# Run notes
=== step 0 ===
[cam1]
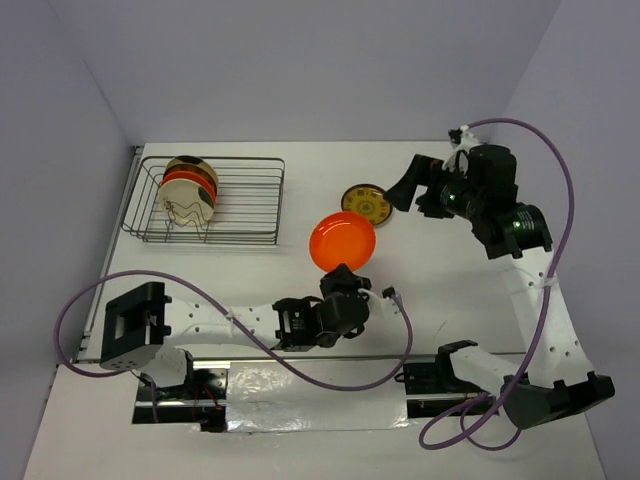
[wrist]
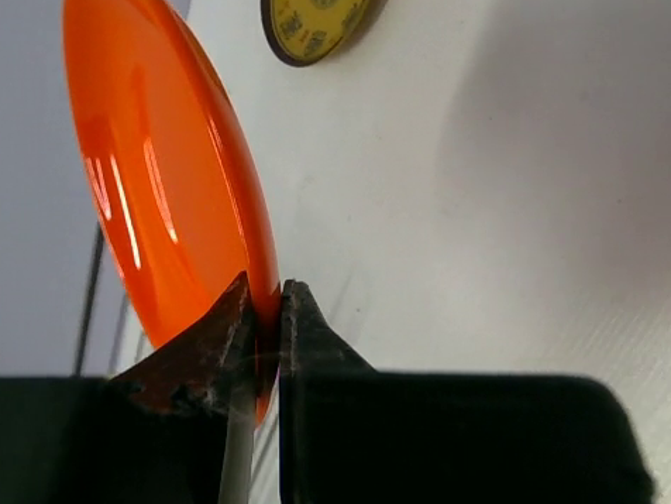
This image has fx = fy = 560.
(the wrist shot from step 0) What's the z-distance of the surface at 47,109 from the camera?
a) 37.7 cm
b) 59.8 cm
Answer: b
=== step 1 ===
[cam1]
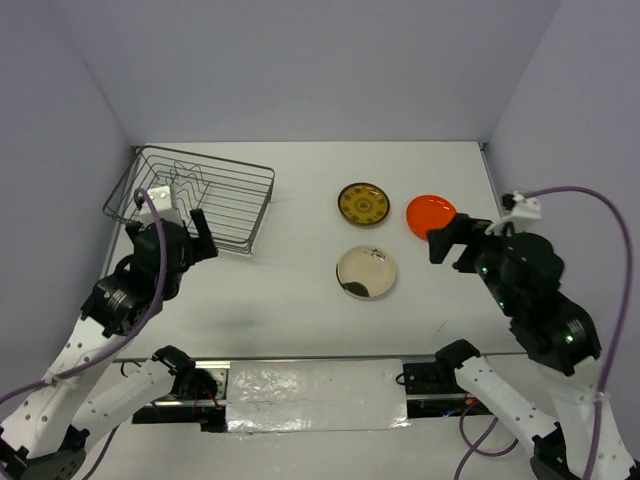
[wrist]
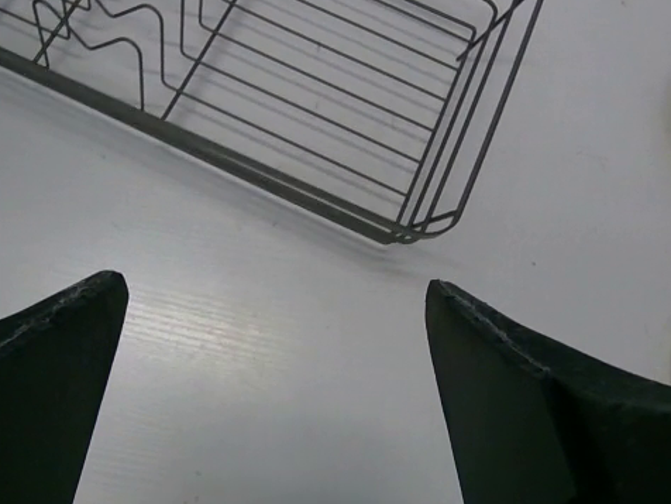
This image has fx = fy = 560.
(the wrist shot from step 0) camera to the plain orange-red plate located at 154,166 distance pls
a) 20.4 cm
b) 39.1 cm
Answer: a
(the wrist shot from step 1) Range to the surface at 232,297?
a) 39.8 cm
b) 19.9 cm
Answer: a
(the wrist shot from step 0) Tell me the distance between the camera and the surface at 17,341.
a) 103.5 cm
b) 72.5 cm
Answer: b
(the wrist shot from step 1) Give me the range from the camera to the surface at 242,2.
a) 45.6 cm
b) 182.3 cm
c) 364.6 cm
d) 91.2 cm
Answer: a
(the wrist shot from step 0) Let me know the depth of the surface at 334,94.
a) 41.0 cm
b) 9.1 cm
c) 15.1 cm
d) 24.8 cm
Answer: a
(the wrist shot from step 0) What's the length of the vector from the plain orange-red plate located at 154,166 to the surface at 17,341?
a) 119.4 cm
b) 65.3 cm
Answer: b
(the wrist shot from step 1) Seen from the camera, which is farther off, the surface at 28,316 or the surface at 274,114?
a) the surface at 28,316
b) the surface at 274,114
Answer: b
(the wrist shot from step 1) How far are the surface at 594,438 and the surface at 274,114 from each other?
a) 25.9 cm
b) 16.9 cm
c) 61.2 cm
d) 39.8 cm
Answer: d
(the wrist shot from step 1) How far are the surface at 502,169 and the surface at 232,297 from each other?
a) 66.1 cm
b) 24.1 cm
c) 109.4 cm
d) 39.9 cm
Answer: b
